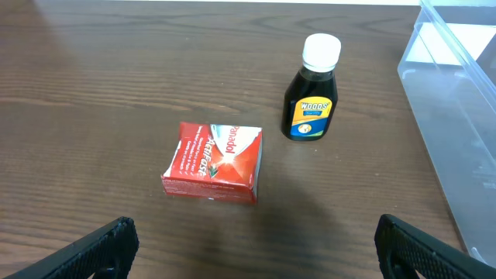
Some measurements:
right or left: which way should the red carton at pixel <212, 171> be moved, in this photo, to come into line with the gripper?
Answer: right
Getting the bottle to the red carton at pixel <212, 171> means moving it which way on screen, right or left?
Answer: left
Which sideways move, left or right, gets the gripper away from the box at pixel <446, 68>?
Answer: left
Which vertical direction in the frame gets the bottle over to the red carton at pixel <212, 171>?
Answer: down
